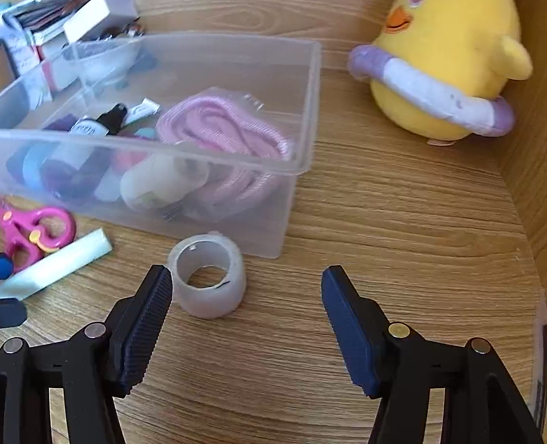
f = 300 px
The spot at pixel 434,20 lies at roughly 15.7 centimeters from the camera.
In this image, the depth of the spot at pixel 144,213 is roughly 15.7 centimeters.
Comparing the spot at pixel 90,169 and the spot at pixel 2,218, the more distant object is the spot at pixel 2,218.
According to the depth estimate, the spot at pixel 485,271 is 16.5 centimeters from the camera.
